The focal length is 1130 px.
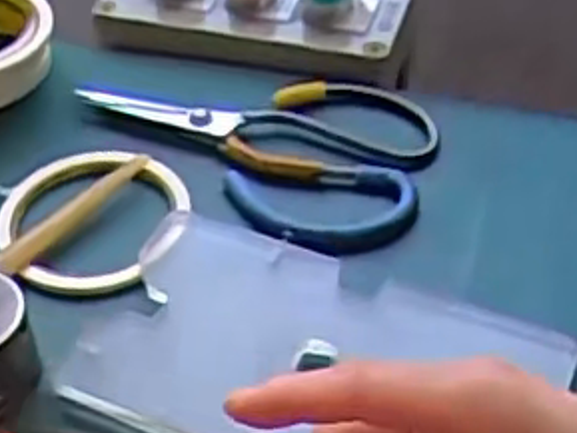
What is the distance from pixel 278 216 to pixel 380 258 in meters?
0.052

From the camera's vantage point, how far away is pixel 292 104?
61.1cm

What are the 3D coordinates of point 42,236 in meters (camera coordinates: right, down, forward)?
(-0.117, 0.009, 0.538)

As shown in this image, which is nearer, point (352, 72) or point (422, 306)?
point (422, 306)

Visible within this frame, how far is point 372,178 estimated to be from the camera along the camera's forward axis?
0.573 metres

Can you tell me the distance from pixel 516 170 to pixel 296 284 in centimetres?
14.8

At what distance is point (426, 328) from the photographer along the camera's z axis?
1.621 feet

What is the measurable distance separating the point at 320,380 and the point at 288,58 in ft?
1.151

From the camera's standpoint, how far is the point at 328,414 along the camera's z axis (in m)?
0.319

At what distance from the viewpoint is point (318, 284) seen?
20.02 inches

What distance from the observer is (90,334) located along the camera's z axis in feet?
1.583

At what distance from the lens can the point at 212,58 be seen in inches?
25.71

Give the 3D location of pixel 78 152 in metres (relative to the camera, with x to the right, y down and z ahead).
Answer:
(-0.111, -0.034, 0.595)

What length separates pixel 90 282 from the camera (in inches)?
20.42

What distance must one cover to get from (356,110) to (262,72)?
0.200ft

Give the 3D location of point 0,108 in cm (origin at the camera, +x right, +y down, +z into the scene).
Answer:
(-15.9, -6.0, 62.1)

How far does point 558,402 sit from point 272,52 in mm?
364

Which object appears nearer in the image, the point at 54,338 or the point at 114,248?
the point at 54,338

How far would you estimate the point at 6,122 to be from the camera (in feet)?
2.035

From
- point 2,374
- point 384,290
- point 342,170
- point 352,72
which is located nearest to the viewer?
point 2,374

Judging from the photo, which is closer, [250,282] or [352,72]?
[250,282]

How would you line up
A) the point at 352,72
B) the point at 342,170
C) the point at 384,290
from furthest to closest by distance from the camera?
the point at 352,72 > the point at 342,170 > the point at 384,290

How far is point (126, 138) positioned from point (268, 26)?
0.113m
